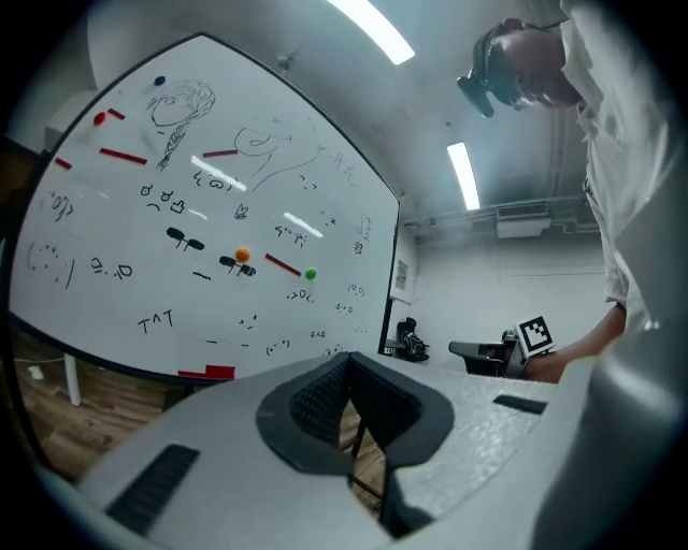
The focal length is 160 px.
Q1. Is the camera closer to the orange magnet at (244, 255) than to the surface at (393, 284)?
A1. yes

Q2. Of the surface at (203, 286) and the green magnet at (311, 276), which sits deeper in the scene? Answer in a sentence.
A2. Between the surface at (203, 286) and the green magnet at (311, 276), the greater distance from the camera belongs to the green magnet at (311, 276).

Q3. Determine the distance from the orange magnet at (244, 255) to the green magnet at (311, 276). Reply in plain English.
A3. Straight-line distance, the orange magnet at (244, 255) to the green magnet at (311, 276): 19.4 centimetres.

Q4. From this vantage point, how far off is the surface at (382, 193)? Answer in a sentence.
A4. In this image, the depth of the surface at (382, 193) is roughly 77.5 centimetres.

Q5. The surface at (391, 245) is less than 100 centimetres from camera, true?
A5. yes

